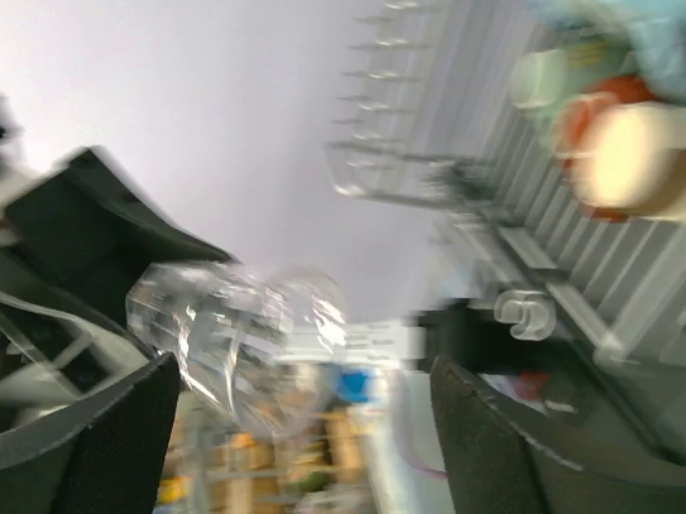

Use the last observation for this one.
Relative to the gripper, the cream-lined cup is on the right.
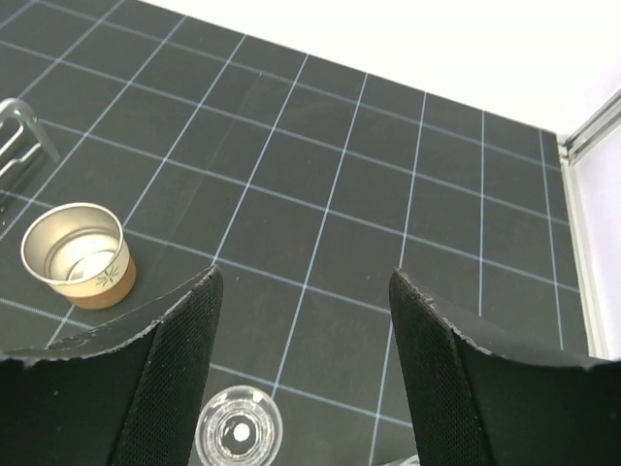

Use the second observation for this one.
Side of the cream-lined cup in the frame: left.
